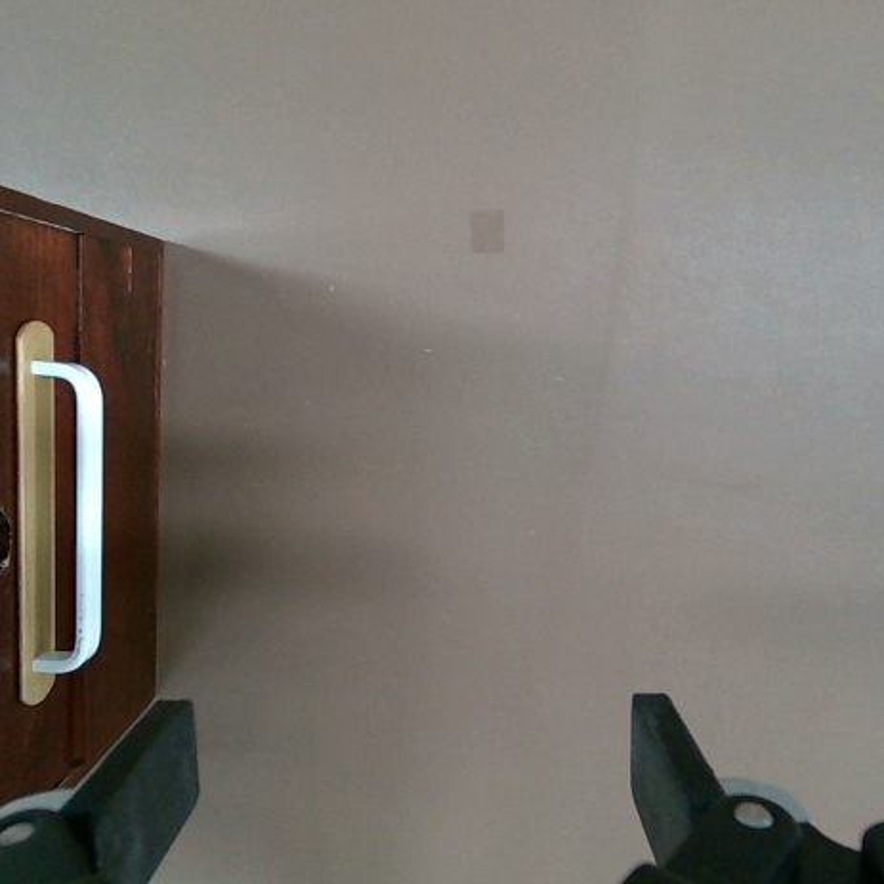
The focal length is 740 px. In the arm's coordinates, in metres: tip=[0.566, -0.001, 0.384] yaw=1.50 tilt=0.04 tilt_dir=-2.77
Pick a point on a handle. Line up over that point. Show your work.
Handle: at (52, 663)
Spot straight below the gripper: (453, 441)
Error right in the picture: about -0.216 m
Error up in the picture: about -0.100 m
Picture right, in the arm's axes = (cos(yaw), sin(yaw)) = (cos(1.50), sin(1.50)) = (0.071, 0.997)
Picture up, in the arm's axes = (-sin(yaw), cos(yaw)) = (-0.997, 0.071)
Move = error right * picture right + error up * picture up = -0.216 * (0.071, 0.997) + (-0.100) * (-0.997, 0.071) = (0.084, -0.222) m
Target = tip + move = (0.566, -0.001) + (0.084, -0.222) = (0.650, -0.223) m
Distance to move = sqrt(0.084^2 + (-0.222)^2) = 0.237 m
Lined up before moving (within 0.02 m)? 0.237 >= 0.02, so no
